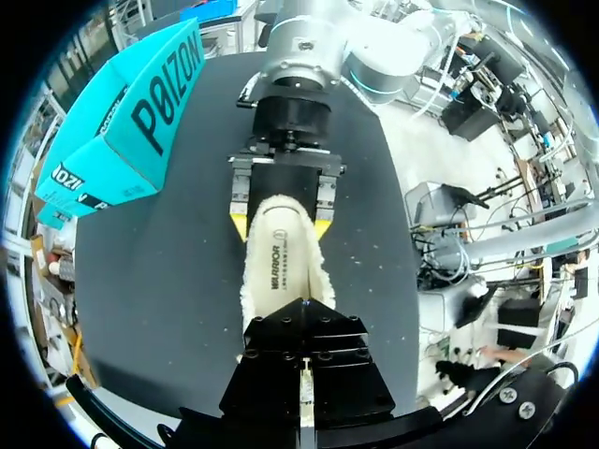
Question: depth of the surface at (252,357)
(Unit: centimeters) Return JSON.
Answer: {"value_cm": 6.4}

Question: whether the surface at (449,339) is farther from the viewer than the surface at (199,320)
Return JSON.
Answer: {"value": true}

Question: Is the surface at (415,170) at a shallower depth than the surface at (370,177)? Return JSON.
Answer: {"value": false}

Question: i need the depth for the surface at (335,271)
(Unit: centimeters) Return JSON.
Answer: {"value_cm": 26.3}

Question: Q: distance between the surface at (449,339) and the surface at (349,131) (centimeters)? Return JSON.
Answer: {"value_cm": 164.2}

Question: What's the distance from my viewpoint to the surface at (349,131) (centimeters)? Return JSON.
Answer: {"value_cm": 32.5}

